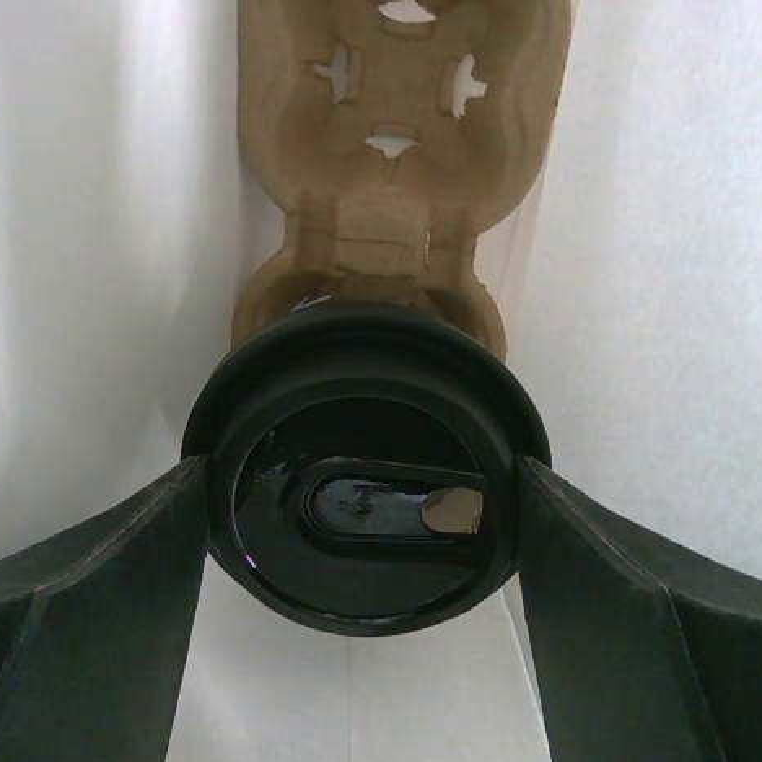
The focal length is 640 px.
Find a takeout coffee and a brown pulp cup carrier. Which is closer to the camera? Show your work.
Takeout coffee: at (367, 378), depth ≈ 13.2 cm
Brown pulp cup carrier: at (391, 134), depth ≈ 15.8 cm
Depths: 13.2 < 15.8
Closer to the camera: takeout coffee
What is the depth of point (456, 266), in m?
0.16
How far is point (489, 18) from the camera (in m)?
0.13
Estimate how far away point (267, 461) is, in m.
0.14
